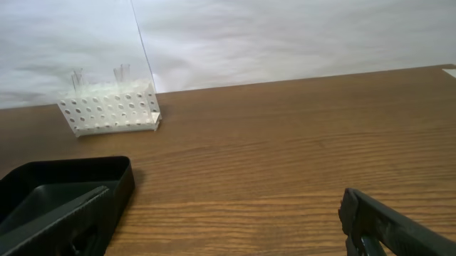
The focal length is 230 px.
1. Find the left/right offset of the black tray at column 65, row 195 relative to the tips of the gripper. I need it in mm. Reply in plain English.
Laterally, the black tray at column 65, row 195 lies away from the gripper tips by 244 millimetres to the left.
2. What's the remaining forward stroke to the black tray at column 65, row 195 (mm)? Reply in plain English.
In the gripper's forward direction, the gap from the tips to the black tray at column 65, row 195 measures 179 millimetres.
